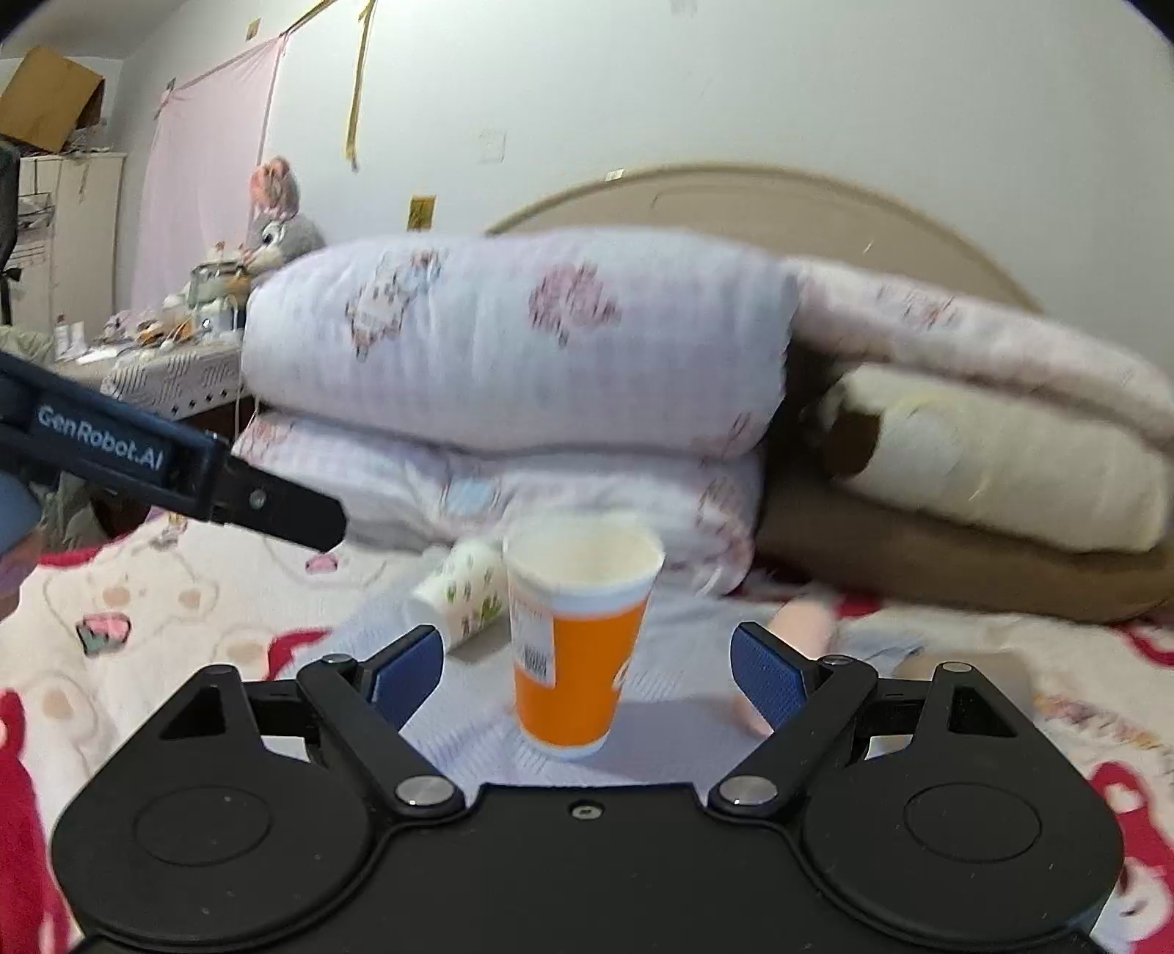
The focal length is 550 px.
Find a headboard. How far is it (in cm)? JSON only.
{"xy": [780, 210], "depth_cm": 82.4}
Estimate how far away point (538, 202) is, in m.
0.96
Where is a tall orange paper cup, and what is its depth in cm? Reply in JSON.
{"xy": [585, 643], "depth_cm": 27.3}
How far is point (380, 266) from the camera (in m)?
0.54
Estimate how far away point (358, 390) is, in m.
0.53
